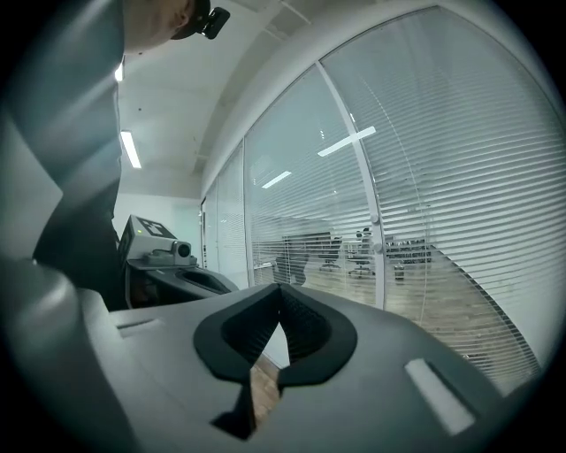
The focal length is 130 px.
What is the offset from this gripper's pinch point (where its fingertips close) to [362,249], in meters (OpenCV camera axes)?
(0.279, 0.034, 0.316)

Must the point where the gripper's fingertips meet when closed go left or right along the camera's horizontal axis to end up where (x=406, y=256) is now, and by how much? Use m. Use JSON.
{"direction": "right", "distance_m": 0.379}

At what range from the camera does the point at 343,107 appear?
45.8 centimetres

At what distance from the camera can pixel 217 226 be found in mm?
1599

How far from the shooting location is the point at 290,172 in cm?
69.2

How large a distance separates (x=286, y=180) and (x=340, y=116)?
41.0cm

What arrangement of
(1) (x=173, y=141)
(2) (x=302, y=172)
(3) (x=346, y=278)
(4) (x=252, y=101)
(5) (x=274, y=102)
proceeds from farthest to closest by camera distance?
(1) (x=173, y=141) > (4) (x=252, y=101) > (5) (x=274, y=102) > (2) (x=302, y=172) > (3) (x=346, y=278)

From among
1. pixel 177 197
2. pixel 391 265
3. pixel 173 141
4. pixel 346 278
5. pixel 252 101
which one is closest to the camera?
pixel 391 265

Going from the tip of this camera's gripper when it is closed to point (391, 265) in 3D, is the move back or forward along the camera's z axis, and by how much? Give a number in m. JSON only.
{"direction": "forward", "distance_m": 0.240}

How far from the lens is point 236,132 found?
4.506 feet

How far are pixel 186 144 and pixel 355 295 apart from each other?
3.571m

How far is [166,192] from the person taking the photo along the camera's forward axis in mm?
2625

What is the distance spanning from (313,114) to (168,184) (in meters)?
3.742

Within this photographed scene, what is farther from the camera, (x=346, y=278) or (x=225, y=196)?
(x=225, y=196)

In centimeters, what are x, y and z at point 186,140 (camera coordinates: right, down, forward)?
(-202.8, -173.7, 213.3)

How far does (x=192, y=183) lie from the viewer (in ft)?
9.714

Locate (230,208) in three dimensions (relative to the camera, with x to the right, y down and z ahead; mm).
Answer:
(-542, -158, 1290)

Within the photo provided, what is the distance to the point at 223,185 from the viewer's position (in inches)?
60.25

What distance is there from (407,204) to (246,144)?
1292 mm

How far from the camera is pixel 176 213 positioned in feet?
8.674

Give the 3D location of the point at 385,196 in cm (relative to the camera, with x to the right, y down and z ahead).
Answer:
(32.9, -8.8, 37.1)

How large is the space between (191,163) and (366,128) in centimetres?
370.1

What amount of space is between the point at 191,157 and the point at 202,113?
122.2 centimetres

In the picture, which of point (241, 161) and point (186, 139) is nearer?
point (241, 161)

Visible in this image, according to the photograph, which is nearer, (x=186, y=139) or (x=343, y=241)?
(x=343, y=241)

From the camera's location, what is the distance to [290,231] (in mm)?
676

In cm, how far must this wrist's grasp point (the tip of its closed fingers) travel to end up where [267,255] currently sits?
72.2
